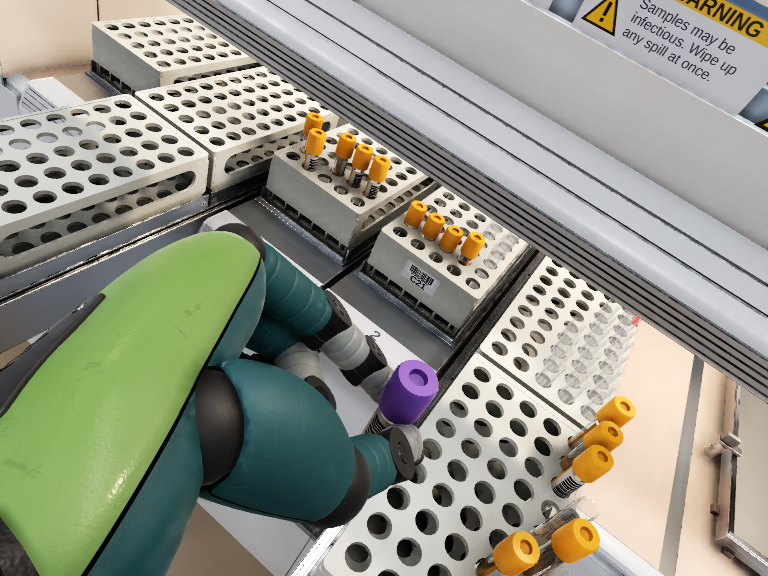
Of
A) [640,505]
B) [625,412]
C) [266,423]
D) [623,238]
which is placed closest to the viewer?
[266,423]

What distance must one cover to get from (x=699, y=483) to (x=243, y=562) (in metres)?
0.88

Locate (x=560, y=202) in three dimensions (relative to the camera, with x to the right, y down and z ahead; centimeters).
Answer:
(9.4, -4.6, 27.0)

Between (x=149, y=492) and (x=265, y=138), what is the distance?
476 mm

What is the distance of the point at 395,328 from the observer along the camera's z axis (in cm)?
46.8

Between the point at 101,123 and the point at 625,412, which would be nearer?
the point at 625,412

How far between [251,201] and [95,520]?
0.48 meters

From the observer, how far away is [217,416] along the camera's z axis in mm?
92

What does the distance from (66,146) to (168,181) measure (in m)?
0.09

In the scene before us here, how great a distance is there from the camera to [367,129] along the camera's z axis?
0.32 m

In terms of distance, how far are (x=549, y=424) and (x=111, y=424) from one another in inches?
14.08

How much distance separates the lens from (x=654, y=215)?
265 millimetres

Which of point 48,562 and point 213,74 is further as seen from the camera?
point 213,74

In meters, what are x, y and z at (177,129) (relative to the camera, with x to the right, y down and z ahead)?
(-0.192, -0.147, 0.470)

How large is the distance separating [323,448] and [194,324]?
1.47 inches

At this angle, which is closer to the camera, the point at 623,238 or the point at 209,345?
the point at 209,345

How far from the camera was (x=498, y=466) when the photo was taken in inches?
14.78

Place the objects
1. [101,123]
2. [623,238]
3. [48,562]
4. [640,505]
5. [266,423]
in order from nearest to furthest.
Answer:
[48,562], [266,423], [623,238], [101,123], [640,505]

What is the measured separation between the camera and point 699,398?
0.64m

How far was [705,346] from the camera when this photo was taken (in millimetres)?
268

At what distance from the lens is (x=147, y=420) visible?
0.08 metres

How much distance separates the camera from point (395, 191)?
1.682 feet

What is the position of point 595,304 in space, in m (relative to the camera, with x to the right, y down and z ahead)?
(0.206, 0.016, 0.492)
